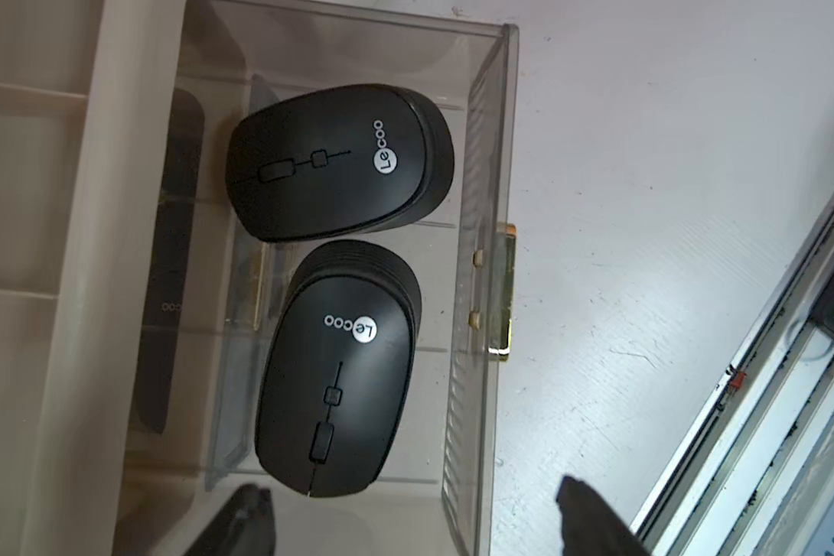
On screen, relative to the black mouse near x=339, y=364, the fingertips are lower.
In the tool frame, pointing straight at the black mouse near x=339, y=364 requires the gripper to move down.
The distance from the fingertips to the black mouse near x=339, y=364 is 12 cm.
